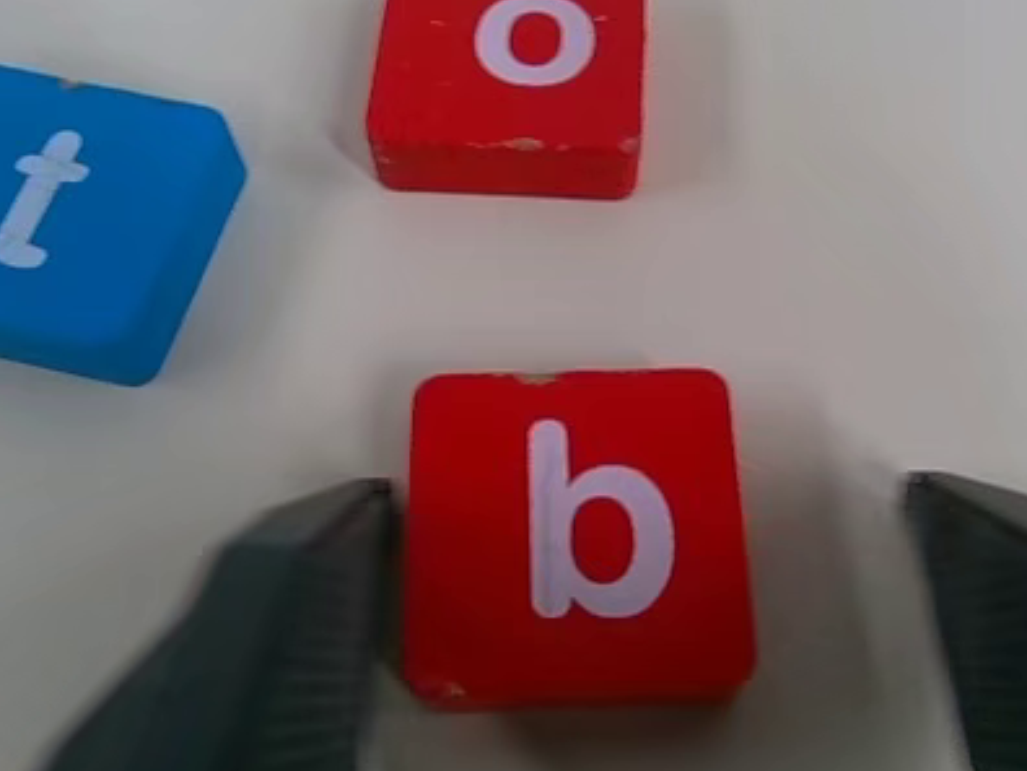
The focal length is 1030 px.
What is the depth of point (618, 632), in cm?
9.3
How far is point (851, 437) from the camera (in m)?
0.114
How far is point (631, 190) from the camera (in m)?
0.124
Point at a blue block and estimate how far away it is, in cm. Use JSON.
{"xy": [50, 224], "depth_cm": 10.6}
